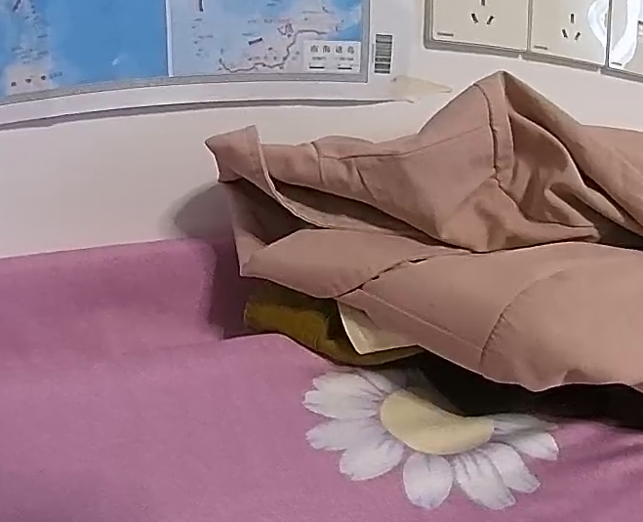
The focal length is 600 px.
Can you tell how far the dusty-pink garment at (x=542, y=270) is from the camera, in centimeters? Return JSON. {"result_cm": 31.4}
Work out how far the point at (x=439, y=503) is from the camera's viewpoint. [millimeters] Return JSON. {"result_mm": 273}
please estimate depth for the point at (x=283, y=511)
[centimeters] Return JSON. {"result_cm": 26.2}
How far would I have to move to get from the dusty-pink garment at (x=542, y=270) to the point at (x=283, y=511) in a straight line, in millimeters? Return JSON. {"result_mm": 184}
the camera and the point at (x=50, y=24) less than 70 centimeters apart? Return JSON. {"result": true}
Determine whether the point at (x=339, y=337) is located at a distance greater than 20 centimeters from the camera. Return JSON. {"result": true}
